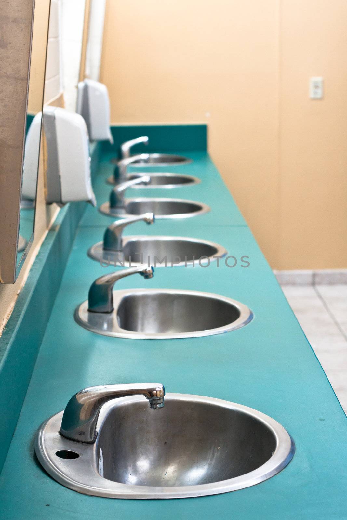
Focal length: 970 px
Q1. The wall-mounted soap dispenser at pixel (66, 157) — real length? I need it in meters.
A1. 0.246 m

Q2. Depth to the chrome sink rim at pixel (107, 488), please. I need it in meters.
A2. 1.595 m

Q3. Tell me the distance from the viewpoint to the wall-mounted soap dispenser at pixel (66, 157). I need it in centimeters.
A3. 254.4 cm

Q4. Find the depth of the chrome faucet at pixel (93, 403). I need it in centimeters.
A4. 171.6 cm

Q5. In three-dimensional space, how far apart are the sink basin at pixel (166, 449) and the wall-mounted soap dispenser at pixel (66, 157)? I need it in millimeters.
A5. 922 mm

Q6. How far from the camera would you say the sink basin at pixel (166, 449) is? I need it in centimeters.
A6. 194.9 cm

